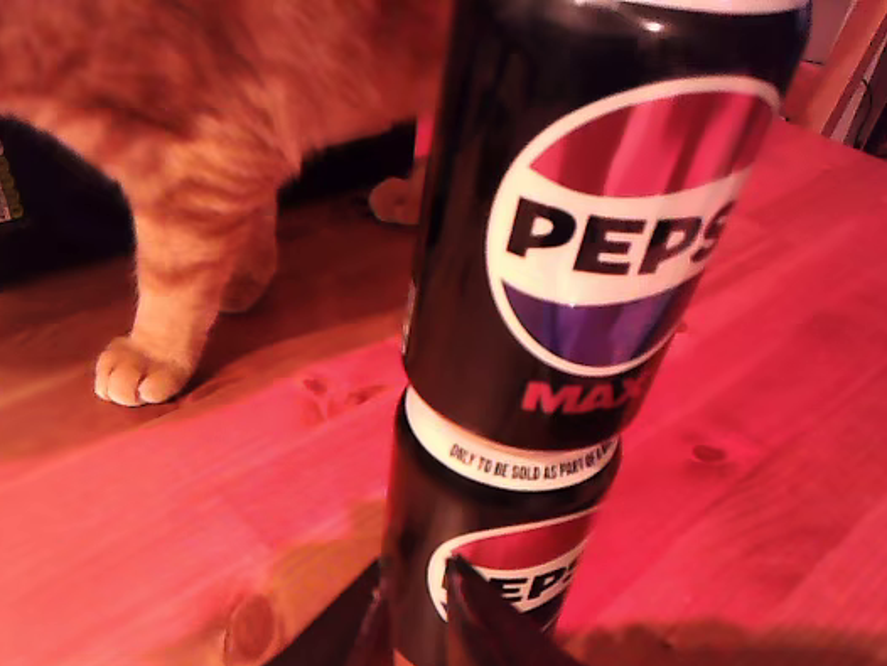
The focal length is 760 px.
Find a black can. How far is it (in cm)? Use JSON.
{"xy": [604, 125], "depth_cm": 12.2}
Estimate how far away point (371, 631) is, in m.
0.104
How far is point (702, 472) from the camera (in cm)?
35.0
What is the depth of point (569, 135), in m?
0.124
